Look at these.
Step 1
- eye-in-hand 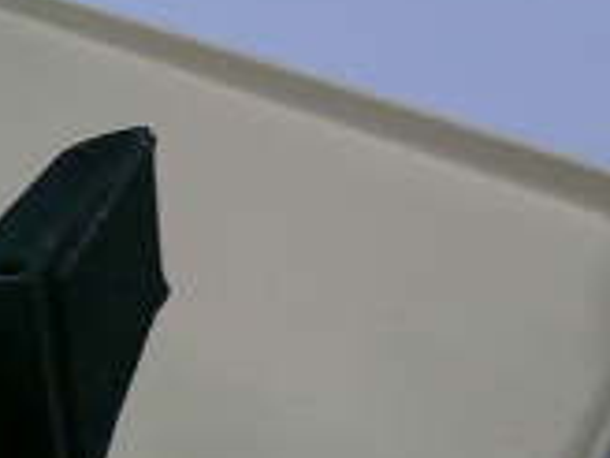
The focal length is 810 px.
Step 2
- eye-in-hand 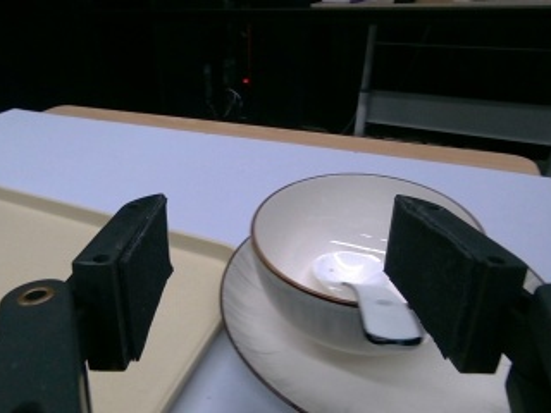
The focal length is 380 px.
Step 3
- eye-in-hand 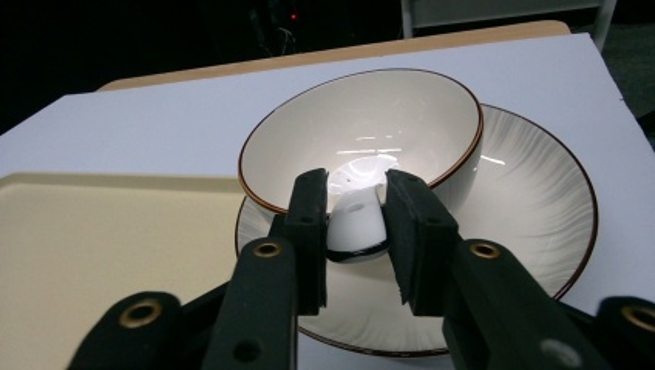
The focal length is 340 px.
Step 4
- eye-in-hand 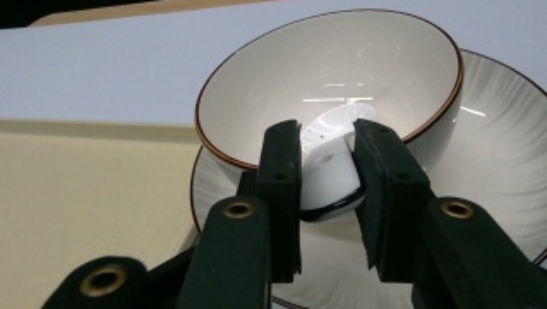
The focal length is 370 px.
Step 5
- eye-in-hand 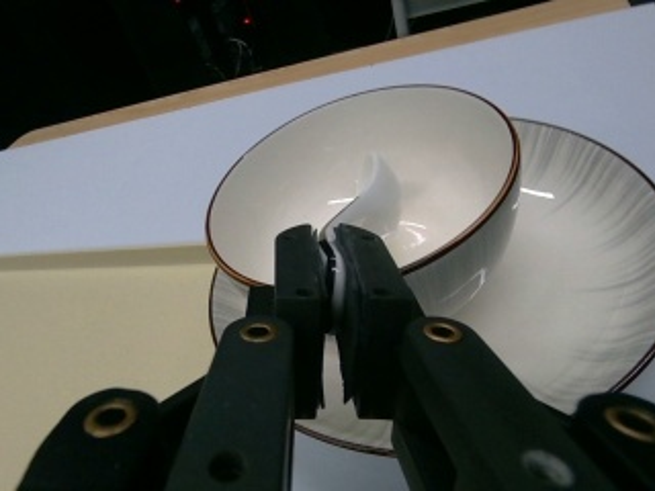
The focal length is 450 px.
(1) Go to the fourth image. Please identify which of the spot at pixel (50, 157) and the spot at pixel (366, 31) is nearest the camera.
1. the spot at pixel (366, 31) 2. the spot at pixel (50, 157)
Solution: 1.
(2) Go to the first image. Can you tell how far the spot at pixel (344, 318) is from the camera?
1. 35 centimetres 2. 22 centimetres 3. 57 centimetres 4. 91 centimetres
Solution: 2.
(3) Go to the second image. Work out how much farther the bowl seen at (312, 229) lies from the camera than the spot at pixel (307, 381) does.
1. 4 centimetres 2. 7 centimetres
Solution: 1.
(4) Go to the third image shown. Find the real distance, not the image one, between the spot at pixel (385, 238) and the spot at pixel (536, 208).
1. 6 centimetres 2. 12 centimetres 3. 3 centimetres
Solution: 2.
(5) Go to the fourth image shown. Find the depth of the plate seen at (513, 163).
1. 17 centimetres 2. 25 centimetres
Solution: 1.
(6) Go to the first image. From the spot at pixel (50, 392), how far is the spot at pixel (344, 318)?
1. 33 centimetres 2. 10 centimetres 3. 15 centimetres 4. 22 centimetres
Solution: 3.
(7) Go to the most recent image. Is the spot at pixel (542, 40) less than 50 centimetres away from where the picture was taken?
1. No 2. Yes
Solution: 2.
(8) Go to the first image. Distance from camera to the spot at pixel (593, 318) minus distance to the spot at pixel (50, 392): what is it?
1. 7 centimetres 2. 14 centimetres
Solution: 2.
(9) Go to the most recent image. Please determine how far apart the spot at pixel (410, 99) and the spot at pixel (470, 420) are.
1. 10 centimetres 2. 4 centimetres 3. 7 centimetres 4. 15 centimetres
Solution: 4.
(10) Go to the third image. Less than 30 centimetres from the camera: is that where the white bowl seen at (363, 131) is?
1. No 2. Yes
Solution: 2.
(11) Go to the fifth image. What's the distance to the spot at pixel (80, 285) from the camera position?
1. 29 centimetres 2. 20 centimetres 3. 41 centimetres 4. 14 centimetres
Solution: 1.
